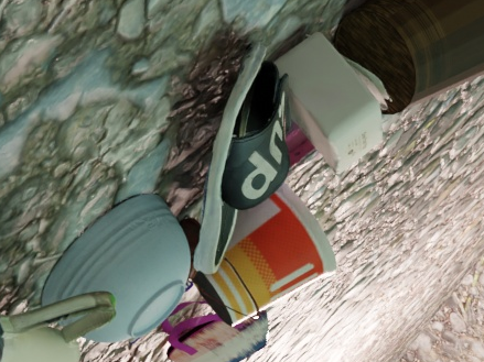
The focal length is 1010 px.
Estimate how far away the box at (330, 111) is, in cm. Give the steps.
Edge pixels: (293, 47), (376, 149)
Physical size ~ 11.6 cm
Apparent size = sqrt((376 - 293)**2 + (149 - 47)**2) = 132 px
Distance = focal length * physical size / apparent size = 1010 * 11.6 / 132 = 88.8 cm
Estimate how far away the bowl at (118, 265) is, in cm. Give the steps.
Edge pixels: (42, 305), (158, 195)
Physical size ~ 14.3 cm
Apparent size = sqrt((158 - 42)**2 + (305 - 195)**2) = 160 px
Distance = focal length * physical size / apparent size = 1010 * 14.3 / 160 = 90.3 cm
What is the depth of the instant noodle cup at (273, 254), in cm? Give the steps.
Edge pixels: (201, 295), (317, 222)
Physical size ~ 14.4 cm
Apparent size = sqrt((317 - 201)**2 + (295 - 222)**2) = 137 px
Distance = focal length * physical size / apparent size = 1010 * 14.4 / 137 = 106.2 cm
